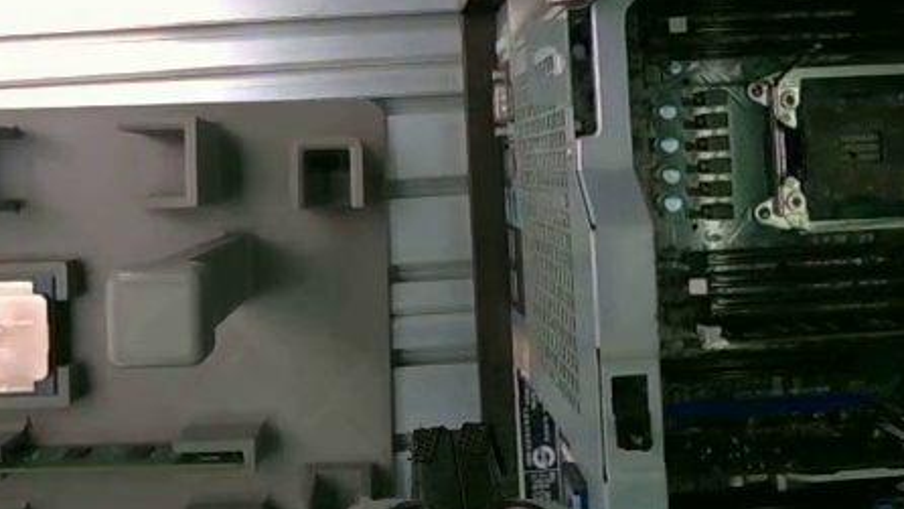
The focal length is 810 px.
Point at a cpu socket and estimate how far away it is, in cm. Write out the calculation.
Location: (858, 163)
Endpoints: (851, 67), (859, 227)
Span in pixels = √((859 − 851)² + (227 − 67)²) = 160 px
Physical span ≈ 7.4 cm
Depth = focal length × physical span / span in pixels = 810 × 7.4 / 160 = 37.5 cm
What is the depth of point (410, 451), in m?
0.367
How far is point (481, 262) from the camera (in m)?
0.368
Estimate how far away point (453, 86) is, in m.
0.387
